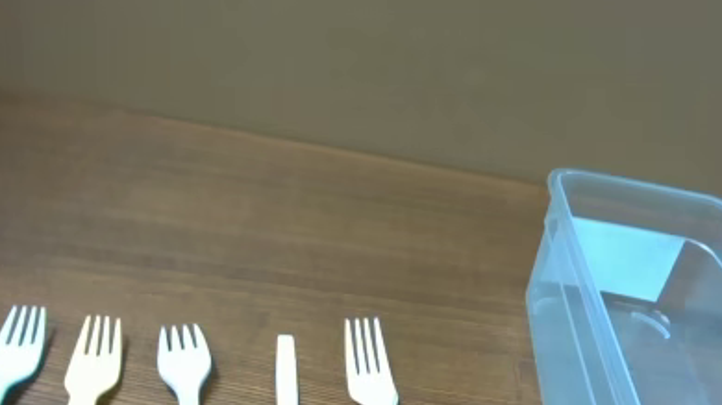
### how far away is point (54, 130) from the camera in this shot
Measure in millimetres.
roughly 581mm

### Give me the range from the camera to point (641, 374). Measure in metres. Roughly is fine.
roughly 0.38m

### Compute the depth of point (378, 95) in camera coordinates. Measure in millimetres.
roughly 608mm

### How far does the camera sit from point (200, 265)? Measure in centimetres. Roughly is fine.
roughly 42cm

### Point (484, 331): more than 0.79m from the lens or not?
no

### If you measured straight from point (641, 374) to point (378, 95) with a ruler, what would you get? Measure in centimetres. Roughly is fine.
roughly 36cm

